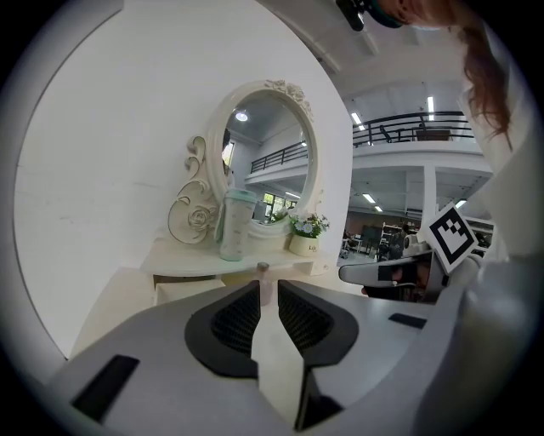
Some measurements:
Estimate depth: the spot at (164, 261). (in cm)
23.2
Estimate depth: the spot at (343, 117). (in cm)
83.4
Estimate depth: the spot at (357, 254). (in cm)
549.1
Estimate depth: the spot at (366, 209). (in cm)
525.9
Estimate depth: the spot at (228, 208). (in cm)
31.2
